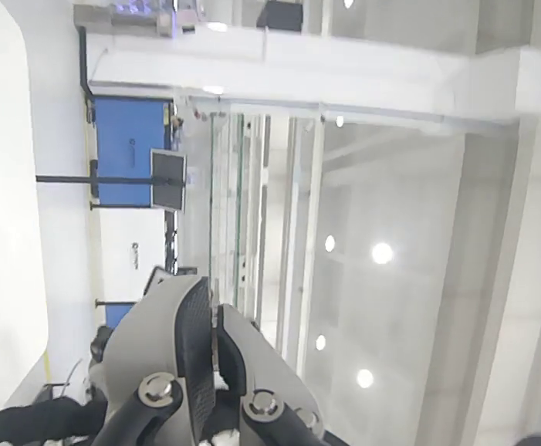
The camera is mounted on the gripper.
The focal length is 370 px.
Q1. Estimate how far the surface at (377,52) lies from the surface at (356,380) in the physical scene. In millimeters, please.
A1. About 4229 millimeters.

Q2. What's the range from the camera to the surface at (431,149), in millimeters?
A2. About 5079 millimeters.

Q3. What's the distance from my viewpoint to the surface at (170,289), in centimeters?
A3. About 11.7 centimeters.

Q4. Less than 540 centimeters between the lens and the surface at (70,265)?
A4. Yes.

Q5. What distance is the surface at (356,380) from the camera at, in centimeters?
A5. About 531.2 centimeters.

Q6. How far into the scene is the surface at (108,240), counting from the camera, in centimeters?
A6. About 456.9 centimeters.

